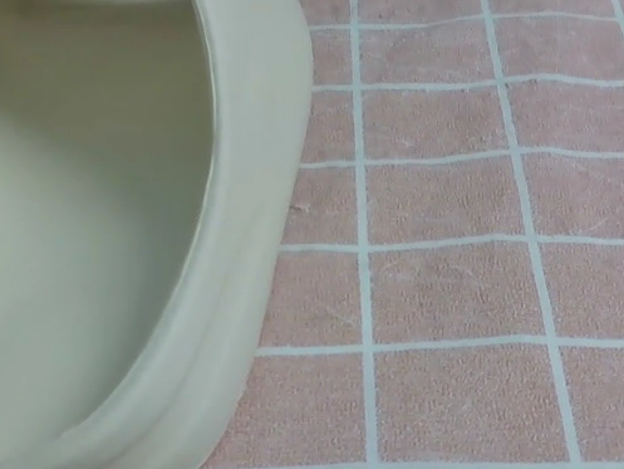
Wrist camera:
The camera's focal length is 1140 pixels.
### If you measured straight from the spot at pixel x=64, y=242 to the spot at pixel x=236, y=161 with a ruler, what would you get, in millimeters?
54 mm

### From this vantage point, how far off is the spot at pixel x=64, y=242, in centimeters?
30.9 cm

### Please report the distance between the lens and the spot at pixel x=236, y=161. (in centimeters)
29.6 cm

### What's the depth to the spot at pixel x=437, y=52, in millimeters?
405 mm

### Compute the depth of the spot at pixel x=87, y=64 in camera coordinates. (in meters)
0.377 m

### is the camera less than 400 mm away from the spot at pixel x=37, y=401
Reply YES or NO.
YES

